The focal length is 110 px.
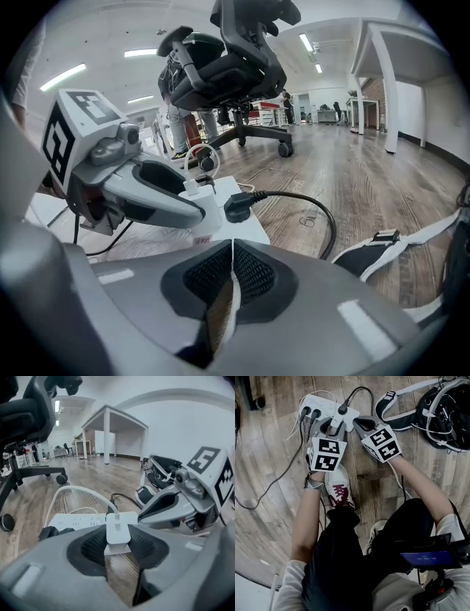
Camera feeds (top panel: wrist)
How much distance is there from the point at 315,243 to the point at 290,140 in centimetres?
40.2

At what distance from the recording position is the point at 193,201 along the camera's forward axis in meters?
0.115

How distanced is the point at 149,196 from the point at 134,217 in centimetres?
2.5

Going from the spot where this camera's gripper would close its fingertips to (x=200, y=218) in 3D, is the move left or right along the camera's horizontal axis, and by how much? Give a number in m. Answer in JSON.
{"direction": "left", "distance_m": 0.029}

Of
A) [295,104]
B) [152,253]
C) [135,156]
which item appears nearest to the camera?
[135,156]

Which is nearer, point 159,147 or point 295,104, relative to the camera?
point 159,147

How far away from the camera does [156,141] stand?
1.853 metres

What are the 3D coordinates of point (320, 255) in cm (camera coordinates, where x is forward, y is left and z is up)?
(10.0, -10.3, -8.5)

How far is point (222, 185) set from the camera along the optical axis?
0.800ft

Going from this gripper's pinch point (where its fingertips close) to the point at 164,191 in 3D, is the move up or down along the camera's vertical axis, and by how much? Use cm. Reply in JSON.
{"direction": "up", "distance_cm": 4.7}

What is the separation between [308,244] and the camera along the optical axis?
0.380 feet

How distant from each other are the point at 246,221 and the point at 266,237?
33mm

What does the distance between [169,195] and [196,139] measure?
3.553 feet

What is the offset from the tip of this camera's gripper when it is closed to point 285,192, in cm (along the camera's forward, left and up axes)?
(5.2, -8.4, 4.2)

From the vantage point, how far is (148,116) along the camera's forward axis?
1150 mm

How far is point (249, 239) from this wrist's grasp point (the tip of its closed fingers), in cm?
3.3

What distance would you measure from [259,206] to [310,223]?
0.094 metres

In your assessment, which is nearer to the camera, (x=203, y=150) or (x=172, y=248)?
(x=172, y=248)

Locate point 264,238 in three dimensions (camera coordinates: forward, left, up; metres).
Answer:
(0.123, -0.036, -0.064)

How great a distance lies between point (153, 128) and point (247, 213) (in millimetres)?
2461

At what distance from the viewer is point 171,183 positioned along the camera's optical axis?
144 millimetres

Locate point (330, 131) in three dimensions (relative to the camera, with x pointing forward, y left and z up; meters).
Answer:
(1.084, -1.256, 0.703)

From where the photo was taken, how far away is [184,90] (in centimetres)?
41.3

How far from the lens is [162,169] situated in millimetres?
131

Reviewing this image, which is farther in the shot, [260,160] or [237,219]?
[260,160]

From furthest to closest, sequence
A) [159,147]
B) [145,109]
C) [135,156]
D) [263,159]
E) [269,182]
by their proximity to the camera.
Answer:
[159,147] → [145,109] → [263,159] → [269,182] → [135,156]

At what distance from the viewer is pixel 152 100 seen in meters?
3.718
